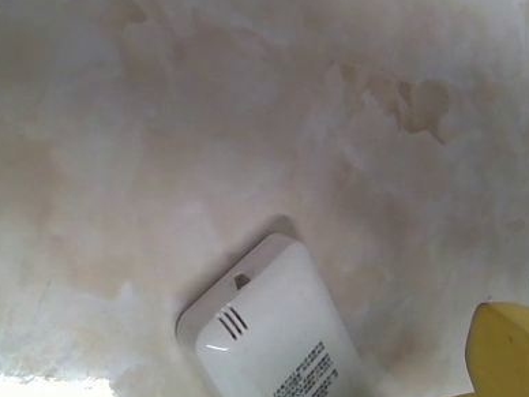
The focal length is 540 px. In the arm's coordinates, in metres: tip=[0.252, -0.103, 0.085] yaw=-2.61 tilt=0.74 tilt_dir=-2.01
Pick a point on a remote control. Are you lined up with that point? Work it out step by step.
Remote control: at (285, 358)
Going straight down, the gripper lands at: (70, 236)
Error right in the picture ≈ 0.068 m
Error up in the picture ≈ -0.048 m
Picture right, in the arm's axes = (cos(yaw), sin(yaw)) = (cos(-2.61), sin(-2.61)) = (-0.862, -0.507)
Picture up, in the arm's axes = (-sin(yaw), cos(yaw)) = (0.507, -0.862)
Move = error right × picture right + error up × picture up = 0.068 × (-0.862, -0.507) + (-0.048) × (0.507, -0.862) = (-0.083, 0.007) m
Target = tip + move = (0.252, -0.103) + (-0.083, 0.007) = (0.169, -0.096) m
Length of the move = √((-0.083)² + 0.007²) = 0.083 m
Lined up (within 0.02 m)? 0.083 ≥ 0.02, so no
